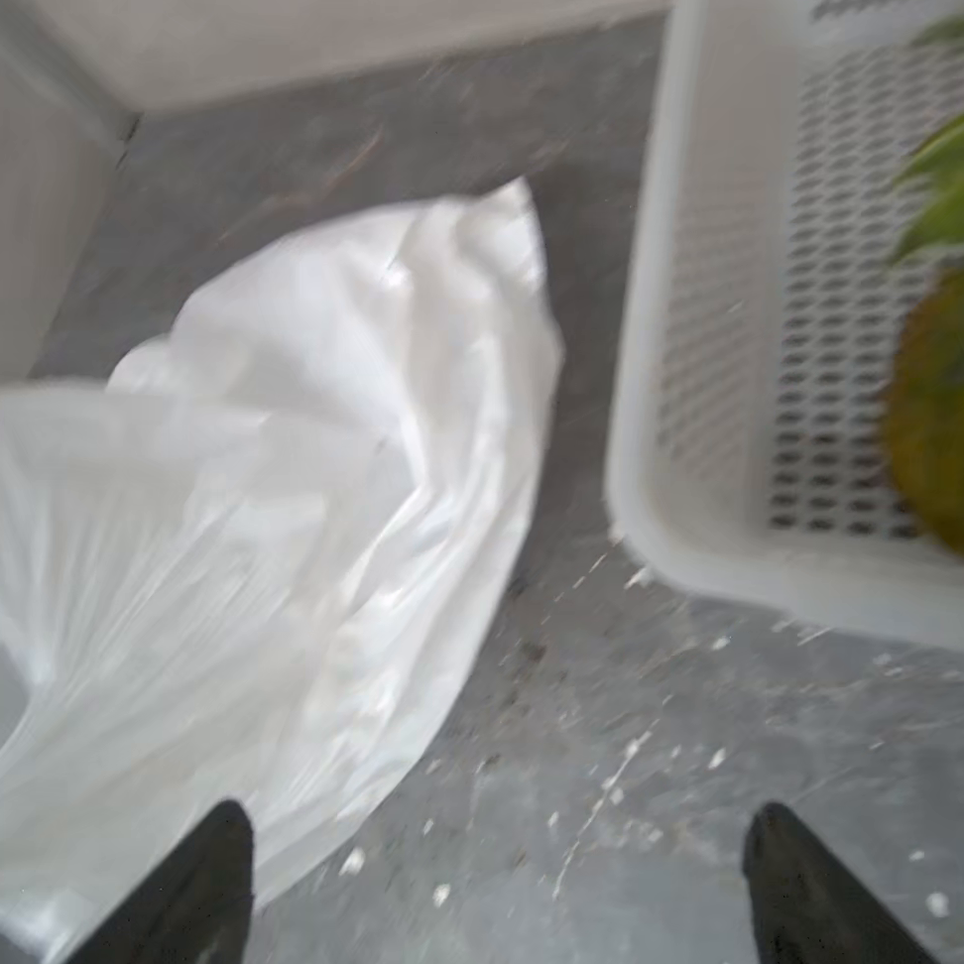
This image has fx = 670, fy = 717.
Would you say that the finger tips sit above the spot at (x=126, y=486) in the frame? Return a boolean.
False.

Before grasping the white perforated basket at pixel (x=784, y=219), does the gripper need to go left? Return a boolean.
False

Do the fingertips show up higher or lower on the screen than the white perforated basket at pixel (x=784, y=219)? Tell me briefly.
The fingertips are lower in the picture.

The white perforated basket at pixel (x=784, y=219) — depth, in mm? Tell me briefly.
The depth is 352 millimeters.

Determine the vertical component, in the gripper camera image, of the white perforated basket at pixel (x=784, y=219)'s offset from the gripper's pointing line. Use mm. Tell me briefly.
Just 33 millimeters up.

